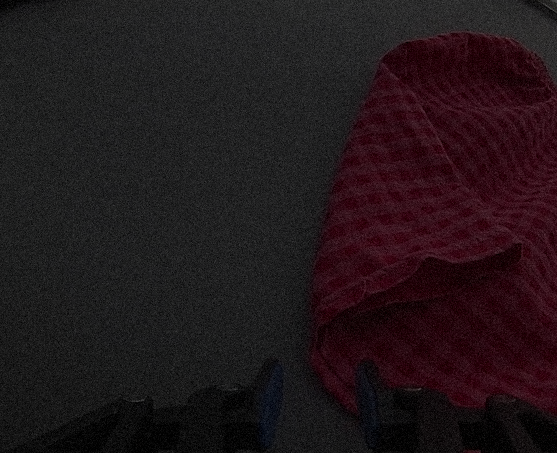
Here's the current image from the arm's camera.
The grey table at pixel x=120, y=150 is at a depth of 25.4 cm.
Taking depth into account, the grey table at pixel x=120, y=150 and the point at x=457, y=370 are 23.6 cm apart.
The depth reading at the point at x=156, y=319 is 21.0 cm.
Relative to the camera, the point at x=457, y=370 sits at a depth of 20.3 cm.
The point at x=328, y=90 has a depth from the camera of 30.4 cm.
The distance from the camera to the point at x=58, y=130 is 25.5 cm.
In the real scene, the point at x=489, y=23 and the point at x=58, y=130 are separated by 45.3 cm, point to point.
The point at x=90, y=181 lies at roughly 24.1 cm from the camera.
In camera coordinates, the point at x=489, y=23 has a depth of 41.5 cm.
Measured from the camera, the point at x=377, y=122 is 27.8 cm away.
